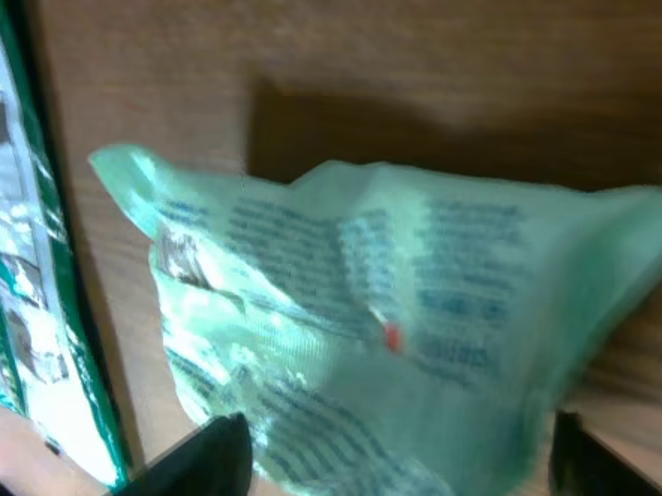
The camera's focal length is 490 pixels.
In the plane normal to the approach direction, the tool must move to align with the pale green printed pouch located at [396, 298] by 0.2 centimetres right and 3.1 centimetres up.
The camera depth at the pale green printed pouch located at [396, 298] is 8.5 centimetres.
